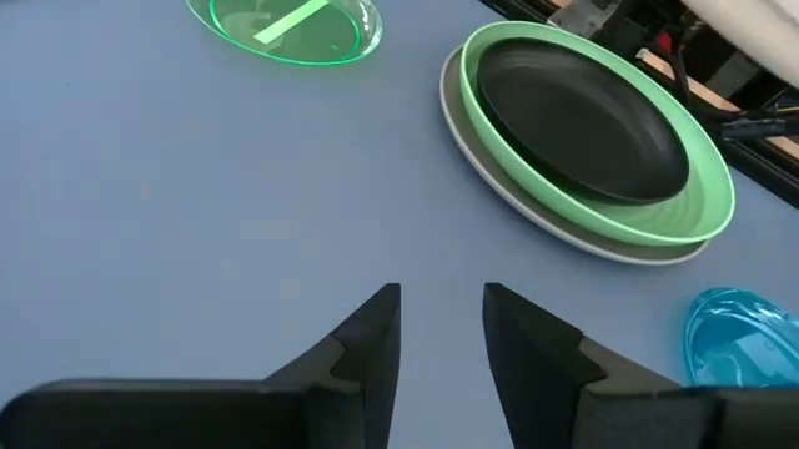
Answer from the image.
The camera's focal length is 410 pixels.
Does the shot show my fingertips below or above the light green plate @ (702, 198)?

below

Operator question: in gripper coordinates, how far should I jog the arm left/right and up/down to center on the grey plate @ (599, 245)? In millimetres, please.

123 mm right and 49 mm down

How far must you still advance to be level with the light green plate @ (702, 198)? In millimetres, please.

220 mm

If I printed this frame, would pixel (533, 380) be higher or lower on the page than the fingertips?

lower

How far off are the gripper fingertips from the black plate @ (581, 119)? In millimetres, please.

314 mm

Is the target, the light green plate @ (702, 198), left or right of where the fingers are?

right

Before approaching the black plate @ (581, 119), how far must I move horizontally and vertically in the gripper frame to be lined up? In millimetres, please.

148 mm right and 25 mm up

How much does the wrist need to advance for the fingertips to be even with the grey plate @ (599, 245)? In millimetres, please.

158 mm

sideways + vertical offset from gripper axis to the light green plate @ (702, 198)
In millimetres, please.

233 mm right and 33 mm down

